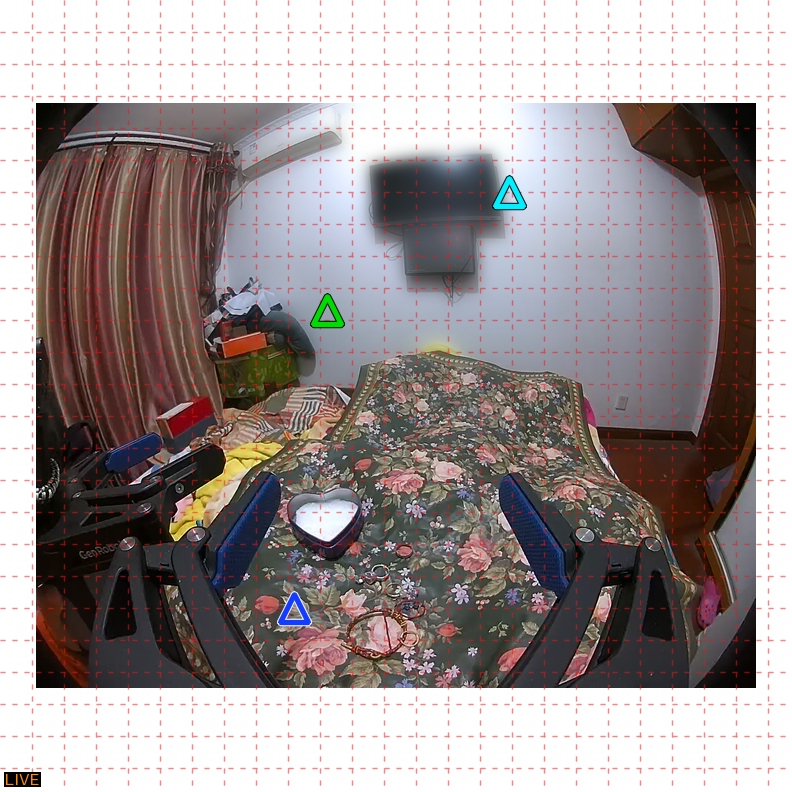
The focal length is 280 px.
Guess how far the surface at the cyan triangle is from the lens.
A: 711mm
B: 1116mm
B
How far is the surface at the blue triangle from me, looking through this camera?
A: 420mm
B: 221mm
B
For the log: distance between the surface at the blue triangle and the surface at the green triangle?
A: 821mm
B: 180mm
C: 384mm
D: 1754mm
D
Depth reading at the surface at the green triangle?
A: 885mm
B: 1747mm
B
